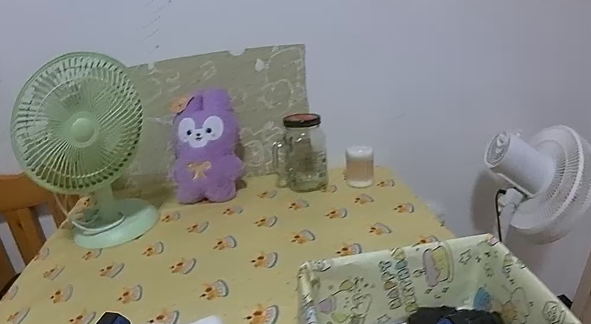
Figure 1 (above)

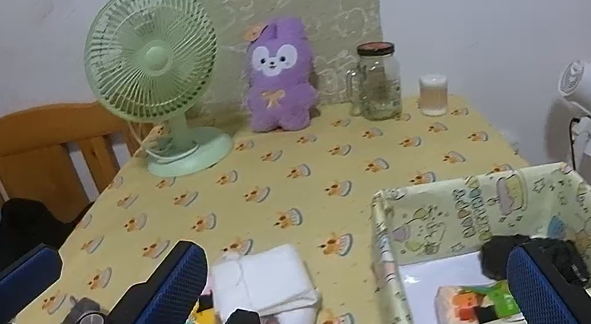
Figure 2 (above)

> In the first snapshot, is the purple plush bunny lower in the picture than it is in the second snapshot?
Yes
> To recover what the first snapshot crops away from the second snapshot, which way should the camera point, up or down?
Down
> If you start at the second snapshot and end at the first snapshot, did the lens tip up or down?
Up
